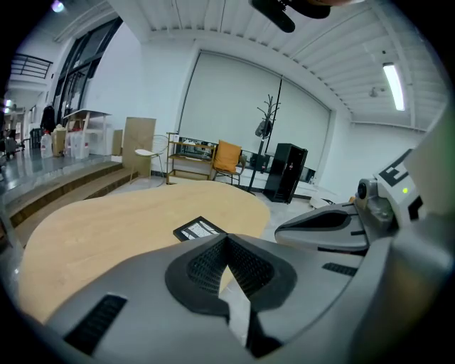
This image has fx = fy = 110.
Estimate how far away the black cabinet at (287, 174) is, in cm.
201.9
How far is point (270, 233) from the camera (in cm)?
103.8
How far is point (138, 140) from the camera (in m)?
1.474
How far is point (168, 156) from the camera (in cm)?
142.1
